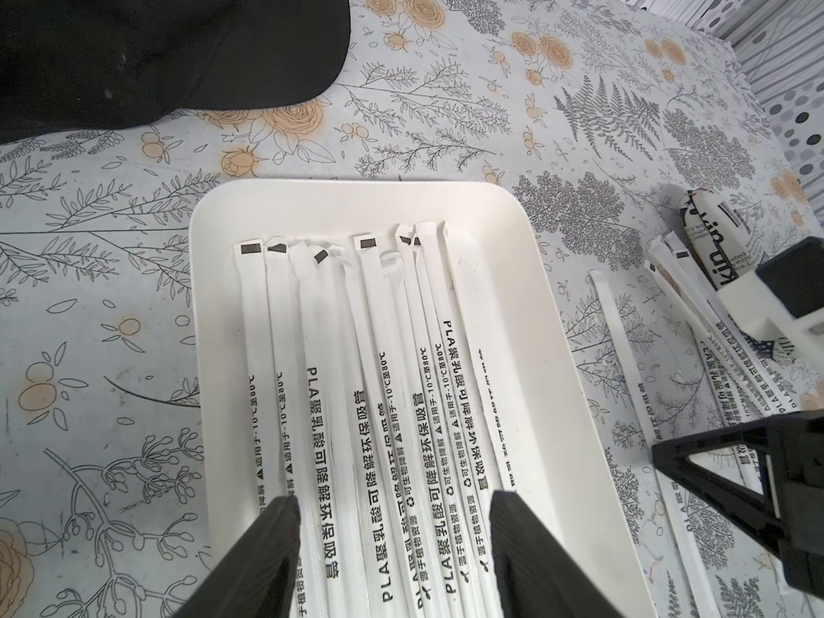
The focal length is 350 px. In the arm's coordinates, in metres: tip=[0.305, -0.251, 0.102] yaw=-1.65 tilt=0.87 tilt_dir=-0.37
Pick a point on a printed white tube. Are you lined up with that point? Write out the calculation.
Printed white tube: pixel (282, 281)
Where the gripper would land if it went straight down: (335, 482)
Error right in the image ≈ -0.034 m
Error up in the image ≈ 0.094 m
Image right, in the arm's axes = (cos(yaw), sin(yaw)) = (cos(-1.65), sin(-1.65)) = (-0.079, -0.997)
Image up, in the arm's axes = (-sin(yaw), cos(yaw)) = (0.997, -0.079)
Move = error right × image right + error up × image up = -0.034 × (-0.079, -0.997) + 0.094 × (0.997, -0.079) = (0.096, 0.026) m
Target = tip + move = (0.305, -0.251) + (0.096, 0.026) = (0.401, -0.225) m
Distance to move = √(0.096² + 0.026²) = 0.099 m
Lined up (within 0.02 m)? 0.099 ≥ 0.02, so no
